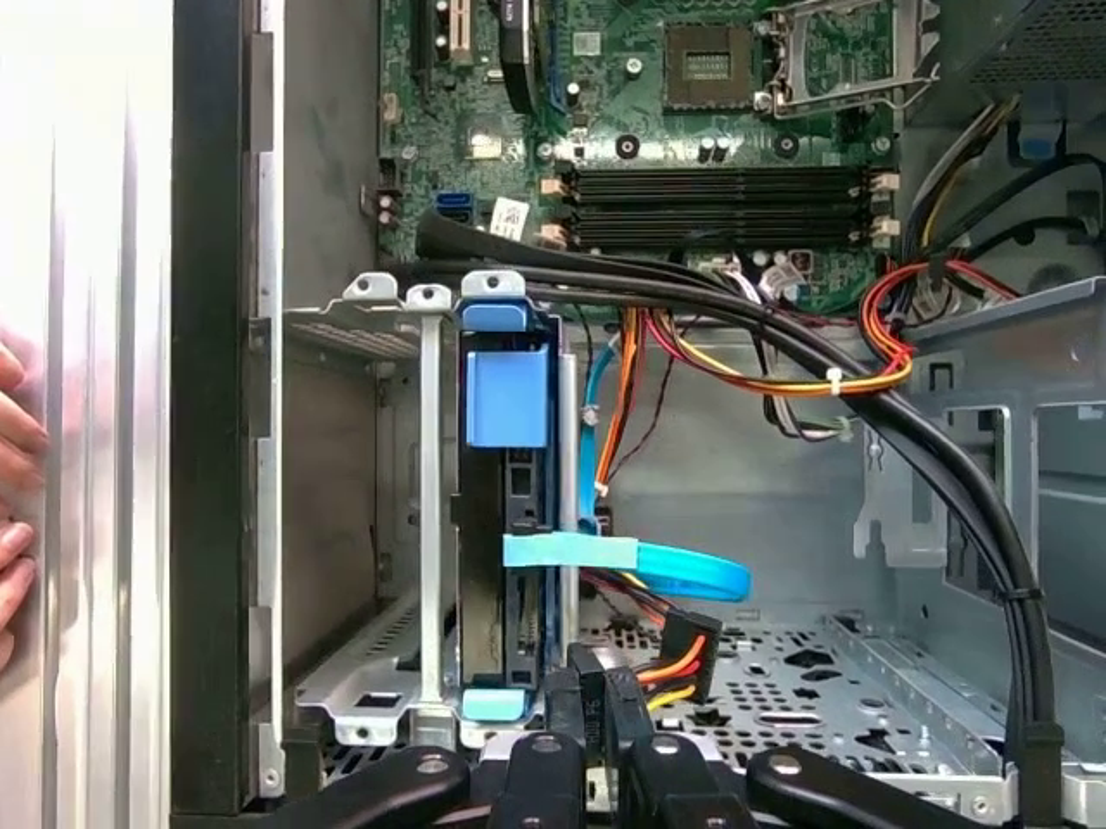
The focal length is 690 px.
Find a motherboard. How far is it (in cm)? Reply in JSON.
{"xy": [578, 125], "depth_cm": 32.4}
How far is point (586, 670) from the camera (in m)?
0.156
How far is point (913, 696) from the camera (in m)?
0.230
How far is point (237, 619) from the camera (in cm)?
17.5
